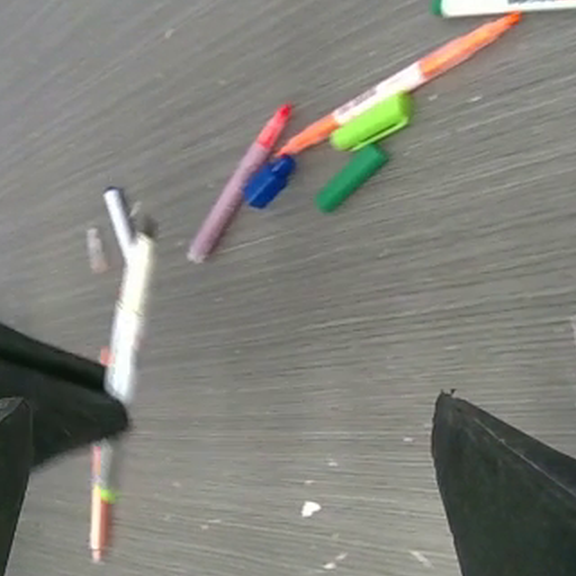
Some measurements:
Operator: Suppose a straight sweep across the picture passes the blue cap seen at (270, 180) and then the green pen cap seen at (371, 159). Does it end on the left or right side?
A) left
B) right
Robot: B
Operator: Would the claim 'the blue cap seen at (270, 180) sits to the left of the green pen cap seen at (371, 159) from the camera's view' be a mistake?
A) no
B) yes
Robot: A
